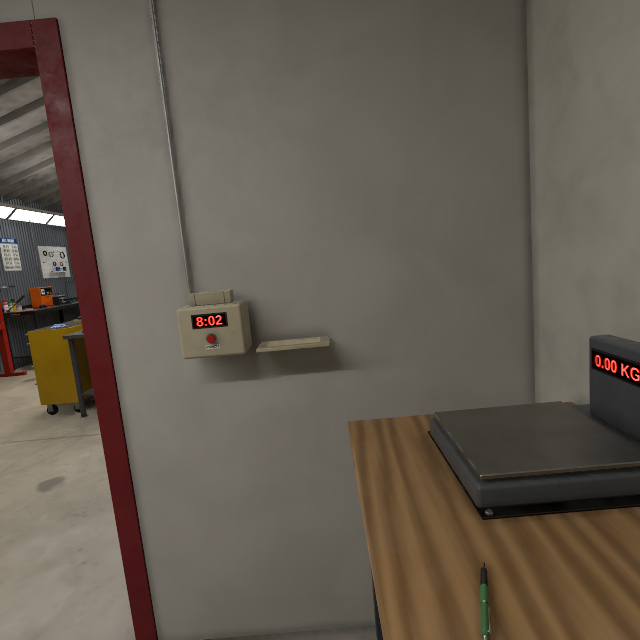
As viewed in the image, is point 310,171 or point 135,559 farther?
point 135,559

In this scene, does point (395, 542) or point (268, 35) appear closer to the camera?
point (395, 542)

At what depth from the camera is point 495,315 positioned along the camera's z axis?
4.748 feet

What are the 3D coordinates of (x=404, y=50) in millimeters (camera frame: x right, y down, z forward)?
(262, -835, 1332)

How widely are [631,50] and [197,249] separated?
4.017 ft

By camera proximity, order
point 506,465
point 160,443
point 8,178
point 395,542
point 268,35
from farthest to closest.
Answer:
1. point 8,178
2. point 160,443
3. point 268,35
4. point 506,465
5. point 395,542

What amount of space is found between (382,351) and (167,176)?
90.8 centimetres

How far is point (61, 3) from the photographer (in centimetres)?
131.3

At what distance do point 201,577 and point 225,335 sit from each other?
0.94 meters

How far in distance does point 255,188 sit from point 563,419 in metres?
1.08

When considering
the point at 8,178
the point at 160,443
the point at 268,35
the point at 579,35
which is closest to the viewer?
the point at 579,35

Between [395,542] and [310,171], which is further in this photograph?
[310,171]

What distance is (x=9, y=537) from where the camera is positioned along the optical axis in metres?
2.40

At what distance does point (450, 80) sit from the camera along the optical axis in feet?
4.41

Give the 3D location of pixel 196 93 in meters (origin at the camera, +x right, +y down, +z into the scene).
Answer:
(-0.387, -0.710, 1.349)

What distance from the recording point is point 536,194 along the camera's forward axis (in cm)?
135.4

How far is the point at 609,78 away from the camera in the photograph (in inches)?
38.77

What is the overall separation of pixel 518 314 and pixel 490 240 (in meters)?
0.27

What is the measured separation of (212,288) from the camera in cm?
143.3

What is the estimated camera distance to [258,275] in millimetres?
1428

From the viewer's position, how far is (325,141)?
4.493 feet

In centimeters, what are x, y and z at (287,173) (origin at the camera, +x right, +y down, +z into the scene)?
(-10.4, -47.1, 138.3)

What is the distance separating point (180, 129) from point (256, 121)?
0.24 metres
